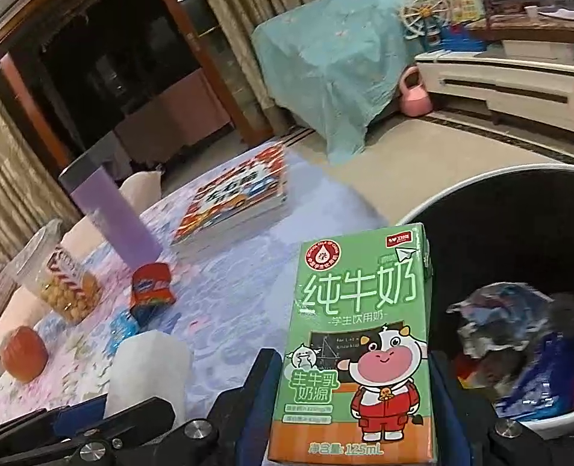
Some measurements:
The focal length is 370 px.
For this image, determine the depth of the spot at <520, 392>. I need it in inches. -> 7.9
For this image, determine the depth of the spot at <79, 117>. I need it in inches. -> 127.1
For this image, determine the depth of the spot at <533, 373>. I need it in inches. -> 8.1
For this image, determine the depth of the spot at <184, 265>. I need it in inches. -> 18.2
For this image, determine the depth of the spot at <278, 431>. I need it in inches. -> 3.8
For this image, determine the depth of the spot at <527, 241>. I need it in inches. -> 9.9
